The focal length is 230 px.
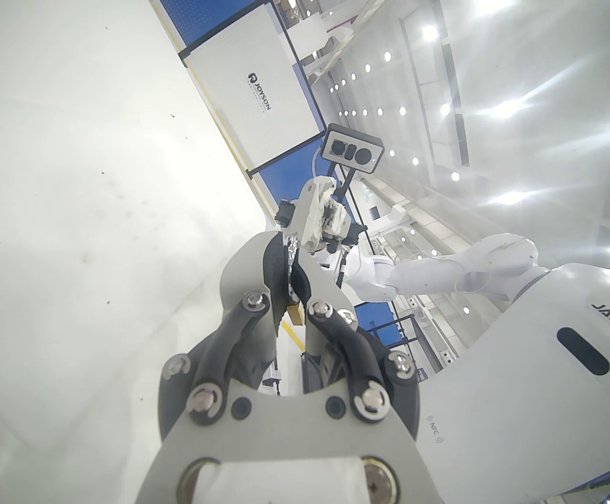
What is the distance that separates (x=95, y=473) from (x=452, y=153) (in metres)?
6.910

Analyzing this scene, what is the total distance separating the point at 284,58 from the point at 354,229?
3.050 meters

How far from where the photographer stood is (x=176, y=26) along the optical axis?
7.432ft

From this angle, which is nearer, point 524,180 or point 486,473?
point 486,473

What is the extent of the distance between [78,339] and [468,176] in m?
6.784

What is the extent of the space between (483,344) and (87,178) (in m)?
0.576

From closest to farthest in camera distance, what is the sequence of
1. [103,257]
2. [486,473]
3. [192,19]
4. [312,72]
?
[103,257] → [486,473] → [192,19] → [312,72]

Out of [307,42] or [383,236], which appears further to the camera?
[383,236]

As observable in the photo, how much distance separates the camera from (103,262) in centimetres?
17.0

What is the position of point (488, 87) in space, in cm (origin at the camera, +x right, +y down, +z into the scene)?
(349.1, -298.4, 380.8)

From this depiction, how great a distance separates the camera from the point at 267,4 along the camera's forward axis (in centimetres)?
217.4

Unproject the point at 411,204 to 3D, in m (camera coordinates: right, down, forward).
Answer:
(3.680, -1.537, 7.215)

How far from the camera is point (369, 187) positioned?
796.5 cm

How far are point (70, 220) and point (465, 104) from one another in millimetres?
6333

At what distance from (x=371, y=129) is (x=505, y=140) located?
4773mm

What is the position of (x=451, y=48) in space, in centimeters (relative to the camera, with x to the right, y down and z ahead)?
(302.3, -395.6, 407.8)

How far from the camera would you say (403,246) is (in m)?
7.163

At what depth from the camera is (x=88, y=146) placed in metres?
0.193

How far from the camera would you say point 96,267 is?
0.537 ft

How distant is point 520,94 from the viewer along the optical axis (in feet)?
11.063

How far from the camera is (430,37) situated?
435.8cm

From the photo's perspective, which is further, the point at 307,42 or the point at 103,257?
the point at 307,42

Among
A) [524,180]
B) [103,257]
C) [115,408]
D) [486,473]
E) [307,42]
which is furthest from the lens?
[307,42]
